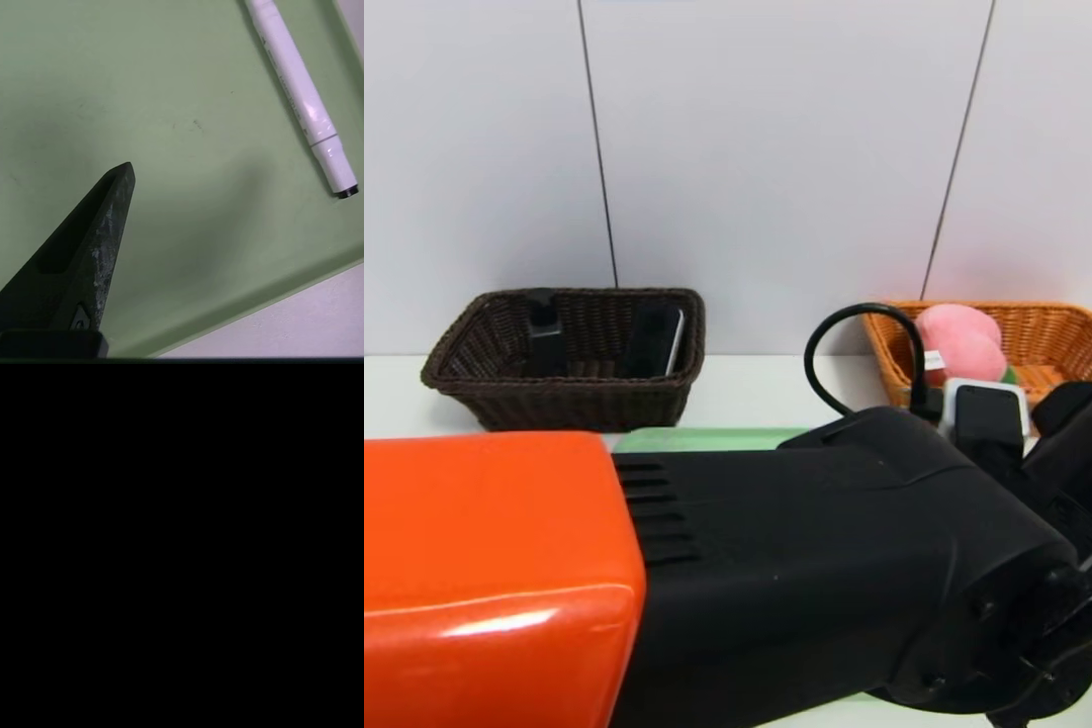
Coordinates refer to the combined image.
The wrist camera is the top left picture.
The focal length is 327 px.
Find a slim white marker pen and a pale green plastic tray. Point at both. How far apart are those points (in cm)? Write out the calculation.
Slim white marker pen: at (297, 95), depth ≈ 19.3 cm
Pale green plastic tray: at (57, 101), depth ≈ 19.4 cm
Difference in the image plane ≈ 14.4 cm
Depth difference = 19.4 - 19.3 = 0.1 cm
Total distance = sqrt(difference in the image plane^2 + depth difference^2) = sqrt(14.4^2 + 0.1^2) = 14.4 cm
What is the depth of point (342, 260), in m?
0.201
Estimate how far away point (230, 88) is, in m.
0.204
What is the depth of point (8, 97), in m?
0.192
